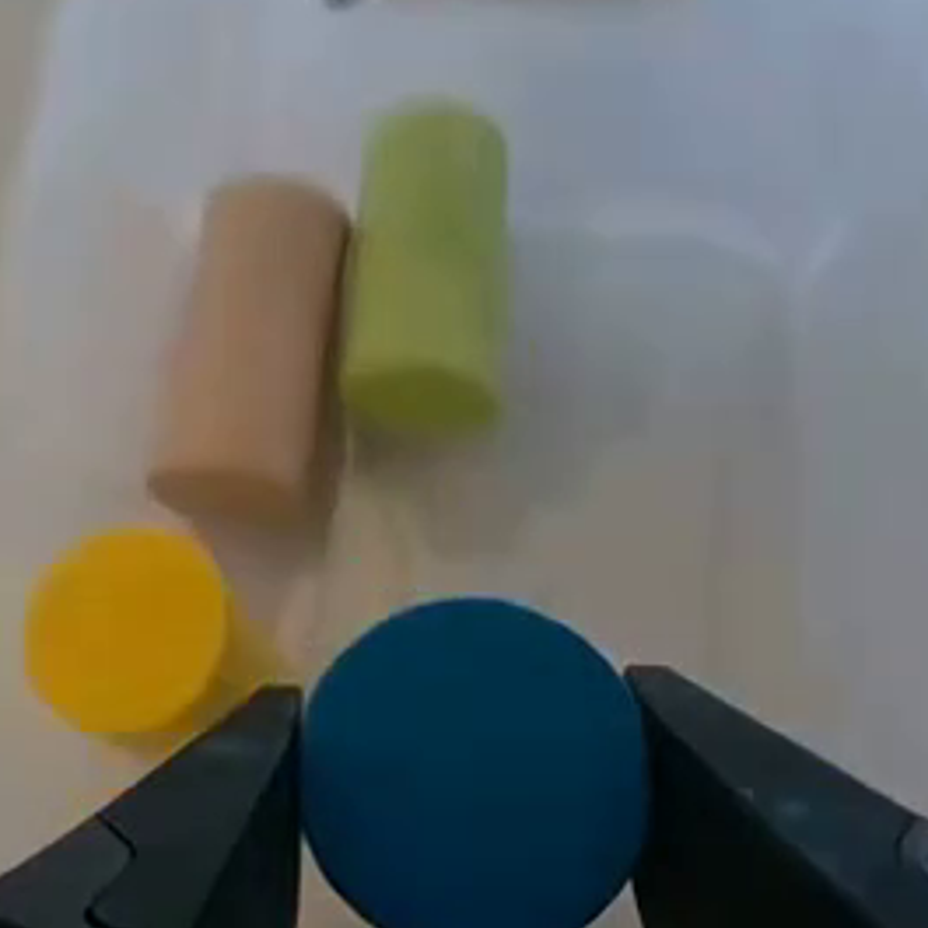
Moving a pointer rightward across the image, is the yellow block at pixel (145, 649) reached after the green cylinder at pixel (425, 299)? Return JSON.

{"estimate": "no"}

For someone facing the camera, would it be right to tell them the green cylinder at pixel (425, 299) is on their right compared to the yellow block at pixel (145, 649)? Return JSON.

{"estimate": "no"}

